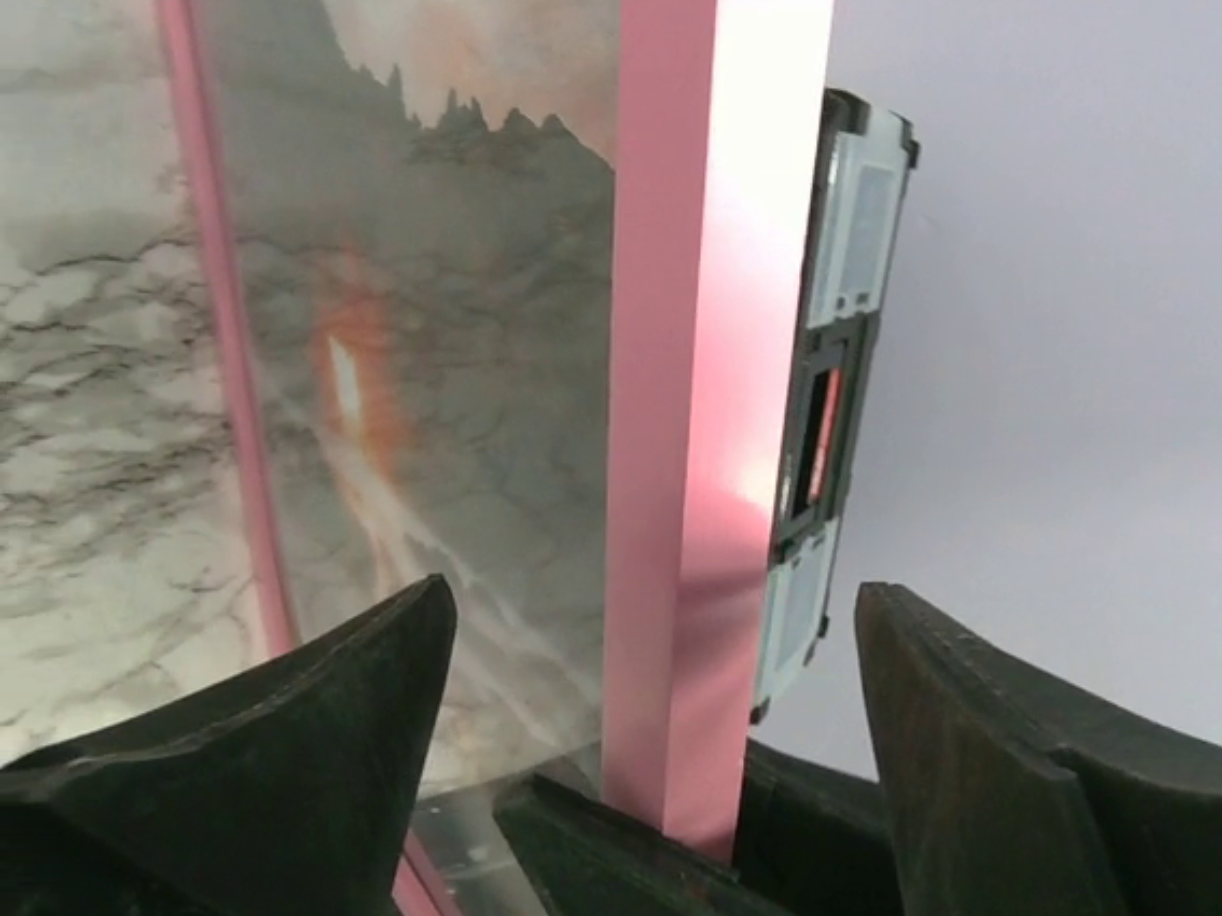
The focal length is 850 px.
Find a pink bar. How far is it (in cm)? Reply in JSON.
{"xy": [725, 44], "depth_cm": 10.9}
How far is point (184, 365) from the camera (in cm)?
37.0
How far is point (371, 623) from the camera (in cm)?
11.7
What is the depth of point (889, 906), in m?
0.176
